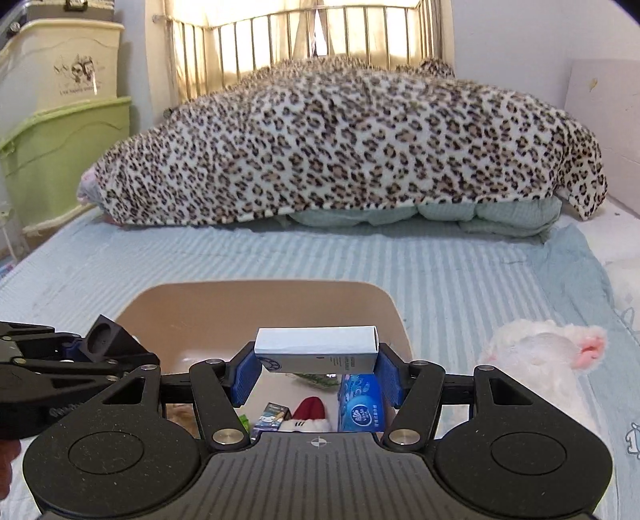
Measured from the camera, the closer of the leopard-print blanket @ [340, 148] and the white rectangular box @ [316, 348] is the white rectangular box.
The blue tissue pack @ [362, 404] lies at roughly 240 millimetres from the camera.
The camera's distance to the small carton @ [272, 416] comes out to 277 millimetres.
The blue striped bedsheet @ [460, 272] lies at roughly 497 millimetres from the camera.
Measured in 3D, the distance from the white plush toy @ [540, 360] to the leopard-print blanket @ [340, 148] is 509 millimetres.
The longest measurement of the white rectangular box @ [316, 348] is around 51 millimetres.
